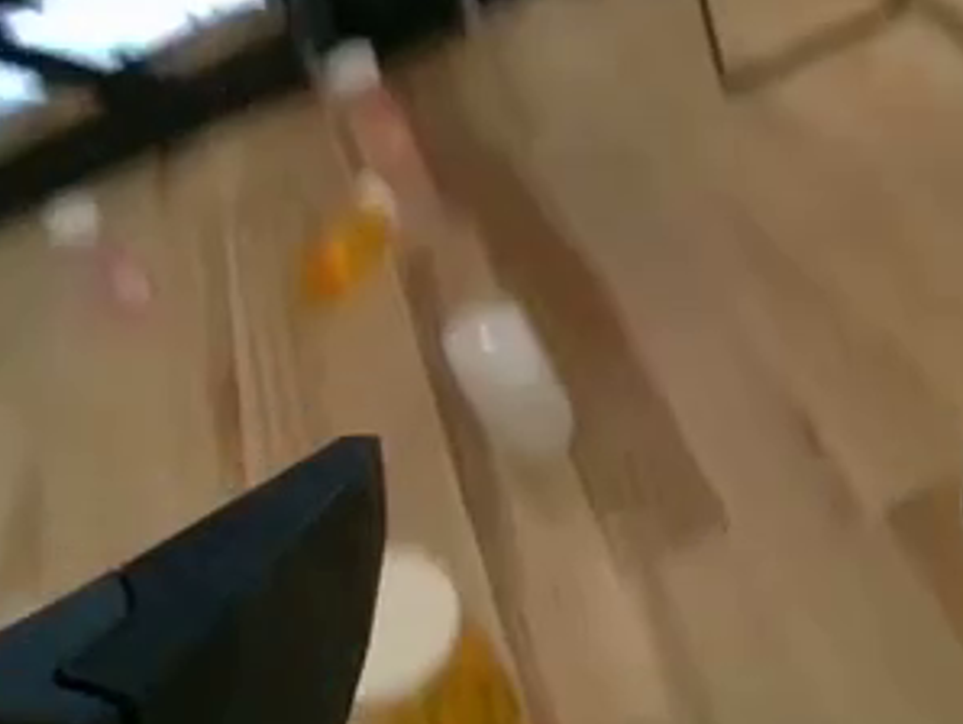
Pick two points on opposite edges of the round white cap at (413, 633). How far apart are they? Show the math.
True size ≈ 3.9 cm
Opposite edges: (399, 701), (429, 558)
Size in pixels = √((429 - 399)² + (701 - 558)²) = 146 px
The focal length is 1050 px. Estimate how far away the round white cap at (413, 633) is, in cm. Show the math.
Depth = focal length · true size / size in pixels = 1050 · 3.9 / 146 = 28.0 cm
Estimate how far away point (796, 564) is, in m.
0.34
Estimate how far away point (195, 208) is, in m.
0.61
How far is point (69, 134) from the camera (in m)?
0.68
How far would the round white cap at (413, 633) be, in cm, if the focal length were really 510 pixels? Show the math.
Depth = focal length · true size / size in pixels = 510 · 3.9 / 146 = 13.6 cm
